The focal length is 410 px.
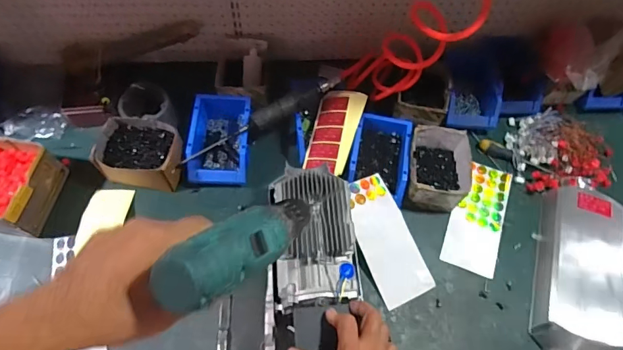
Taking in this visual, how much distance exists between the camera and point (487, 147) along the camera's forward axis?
0.905 metres

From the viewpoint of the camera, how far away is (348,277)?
1.956ft

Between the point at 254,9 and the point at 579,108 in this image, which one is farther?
the point at 579,108

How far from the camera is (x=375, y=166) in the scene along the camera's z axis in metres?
0.864

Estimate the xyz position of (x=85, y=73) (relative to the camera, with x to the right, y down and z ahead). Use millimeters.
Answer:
(-505, -229, 931)

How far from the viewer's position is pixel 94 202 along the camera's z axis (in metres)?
0.810

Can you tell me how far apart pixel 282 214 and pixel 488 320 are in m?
0.572

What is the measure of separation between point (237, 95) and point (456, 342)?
2.090ft

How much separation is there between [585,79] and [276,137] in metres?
0.671

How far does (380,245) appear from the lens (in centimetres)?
78.7

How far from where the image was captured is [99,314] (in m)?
0.283

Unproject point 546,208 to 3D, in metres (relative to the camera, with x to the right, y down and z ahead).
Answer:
(0.489, 0.069, 0.845)

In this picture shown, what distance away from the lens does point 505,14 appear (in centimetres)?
90.9

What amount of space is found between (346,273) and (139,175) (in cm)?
46.9

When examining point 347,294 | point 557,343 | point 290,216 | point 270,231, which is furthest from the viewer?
point 557,343

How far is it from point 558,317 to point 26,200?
956mm

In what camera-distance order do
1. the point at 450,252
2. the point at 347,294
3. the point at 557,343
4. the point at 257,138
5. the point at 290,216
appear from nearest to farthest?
the point at 290,216, the point at 347,294, the point at 557,343, the point at 450,252, the point at 257,138

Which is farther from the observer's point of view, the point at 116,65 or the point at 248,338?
the point at 116,65

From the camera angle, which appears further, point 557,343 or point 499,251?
point 499,251

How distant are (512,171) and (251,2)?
67.2cm

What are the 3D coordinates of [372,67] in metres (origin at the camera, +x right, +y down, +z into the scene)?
(0.131, -0.232, 0.876)

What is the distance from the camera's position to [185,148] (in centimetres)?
81.6

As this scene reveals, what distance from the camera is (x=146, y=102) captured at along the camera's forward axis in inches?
34.31
